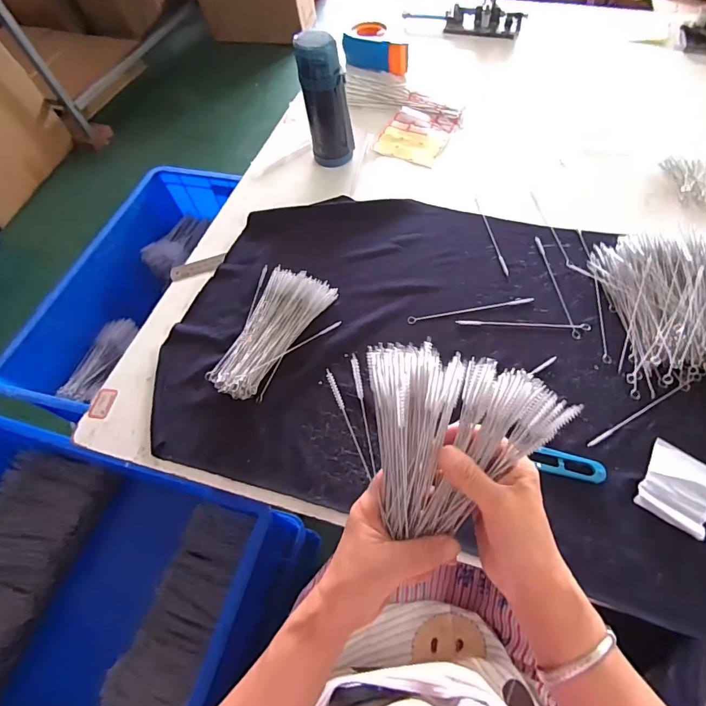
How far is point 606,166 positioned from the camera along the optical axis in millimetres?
636

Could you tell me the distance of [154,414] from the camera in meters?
0.530

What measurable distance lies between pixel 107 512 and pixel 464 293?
0.772 m

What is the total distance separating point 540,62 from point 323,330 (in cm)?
73.6

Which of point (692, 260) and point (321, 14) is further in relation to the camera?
point (321, 14)

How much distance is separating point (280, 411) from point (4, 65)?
1559mm

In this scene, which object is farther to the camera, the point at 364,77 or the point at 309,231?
the point at 364,77

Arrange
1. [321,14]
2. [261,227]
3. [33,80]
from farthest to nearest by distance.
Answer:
[321,14] → [33,80] → [261,227]

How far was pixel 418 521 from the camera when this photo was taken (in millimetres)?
355

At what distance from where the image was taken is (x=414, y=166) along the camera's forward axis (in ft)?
2.249

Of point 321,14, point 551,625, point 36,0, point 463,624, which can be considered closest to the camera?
point 551,625

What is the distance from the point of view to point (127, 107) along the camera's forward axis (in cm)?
169.3

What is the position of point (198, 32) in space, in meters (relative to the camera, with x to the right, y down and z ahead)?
(-0.663, -1.389, 1.768)

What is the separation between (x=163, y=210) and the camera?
1.026m

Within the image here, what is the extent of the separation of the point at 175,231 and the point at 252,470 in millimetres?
748

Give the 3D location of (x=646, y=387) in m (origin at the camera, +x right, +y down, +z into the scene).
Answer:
(0.344, 0.039, 0.482)

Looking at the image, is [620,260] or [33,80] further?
[33,80]

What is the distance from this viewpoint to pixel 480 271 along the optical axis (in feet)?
1.910

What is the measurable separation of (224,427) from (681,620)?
486 millimetres

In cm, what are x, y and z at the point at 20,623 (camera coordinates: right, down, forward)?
(-52.3, 42.1, 79.5)

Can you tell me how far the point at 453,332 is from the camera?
550mm

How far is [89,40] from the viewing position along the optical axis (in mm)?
1697

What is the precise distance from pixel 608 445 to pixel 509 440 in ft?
0.671
